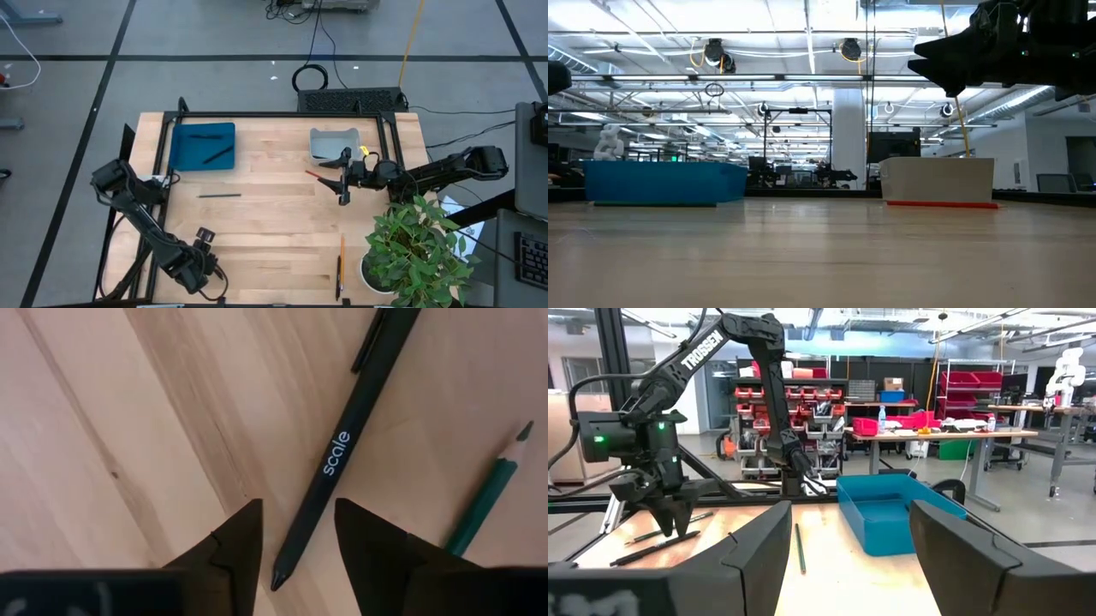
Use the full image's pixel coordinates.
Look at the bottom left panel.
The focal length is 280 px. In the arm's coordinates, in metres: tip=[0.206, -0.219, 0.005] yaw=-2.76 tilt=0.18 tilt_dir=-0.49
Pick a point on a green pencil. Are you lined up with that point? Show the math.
Green pencil: at (485, 497)
Spot straight below the gripper: (303, 495)
Gap right in the picture ≈ 0.080 m
Gap up in the picture ≈ 0.001 m
Picture right, in the arm's axes = (cos(yaw), sin(yaw)) = (cos(-2.76), sin(-2.76)) = (-0.928, -0.372)
Picture up, in the arm's axes = (-sin(yaw), cos(yaw)) = (0.372, -0.928)
Move = gap right × picture right + gap up × picture up = 0.080 × (-0.928, -0.372) + 0.001 × (0.372, -0.928) = (-0.074, -0.031) m
Target = tip + move = (0.206, -0.219) + (-0.074, -0.031) = (0.132, -0.250) m
Distance to move = √((-0.074)² + (-0.031)²) = 0.080 m
Lined up (within 0.02 m)? 0.080 ≥ 0.02, so no
